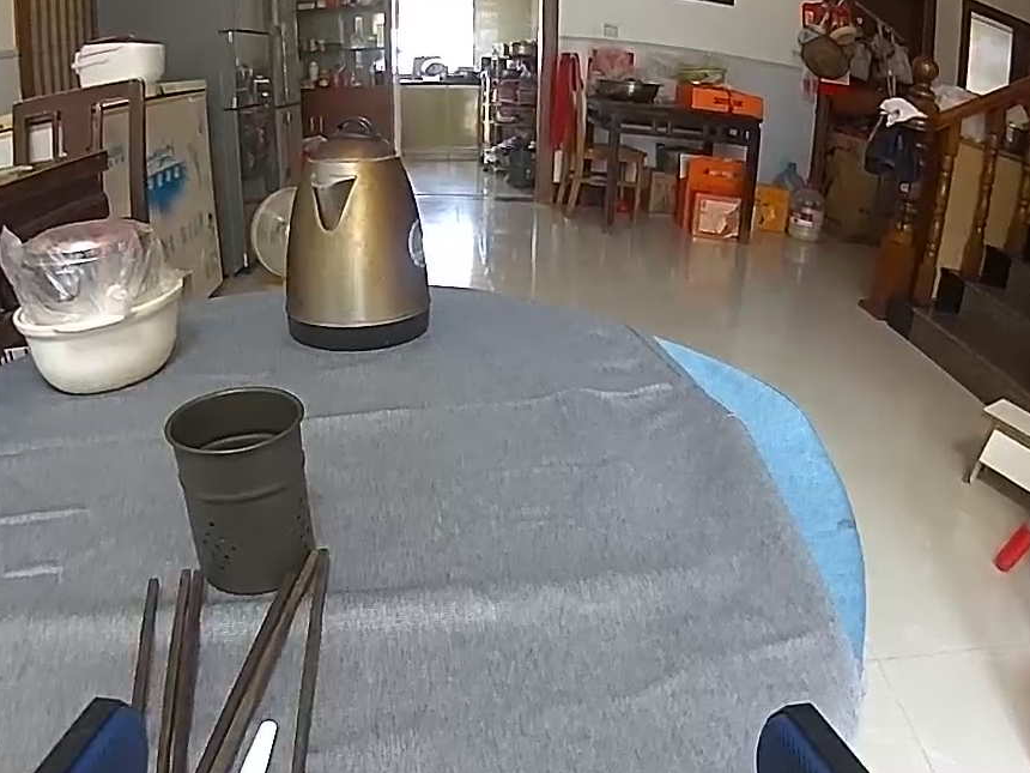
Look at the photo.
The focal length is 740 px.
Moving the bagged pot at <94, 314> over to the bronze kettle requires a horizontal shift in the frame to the right.
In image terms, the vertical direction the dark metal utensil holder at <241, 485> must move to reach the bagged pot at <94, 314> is up.
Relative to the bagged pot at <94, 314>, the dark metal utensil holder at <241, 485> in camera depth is closer.
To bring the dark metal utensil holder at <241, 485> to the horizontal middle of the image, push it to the right.
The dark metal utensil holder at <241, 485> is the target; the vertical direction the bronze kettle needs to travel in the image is down.
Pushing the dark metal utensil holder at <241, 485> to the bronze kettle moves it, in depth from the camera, farther
